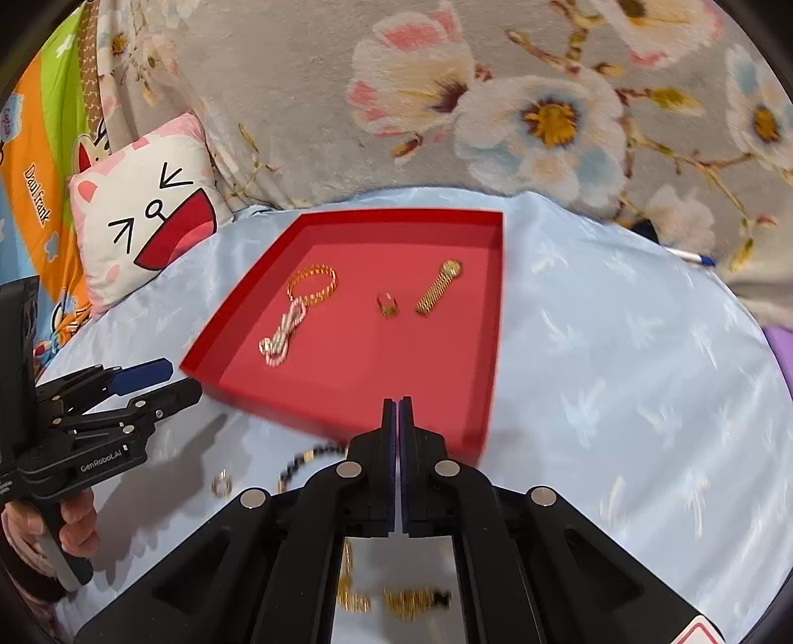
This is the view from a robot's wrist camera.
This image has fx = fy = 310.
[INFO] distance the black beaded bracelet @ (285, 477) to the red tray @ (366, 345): 12.8 centimeters
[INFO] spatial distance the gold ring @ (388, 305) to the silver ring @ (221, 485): 21.1 centimeters
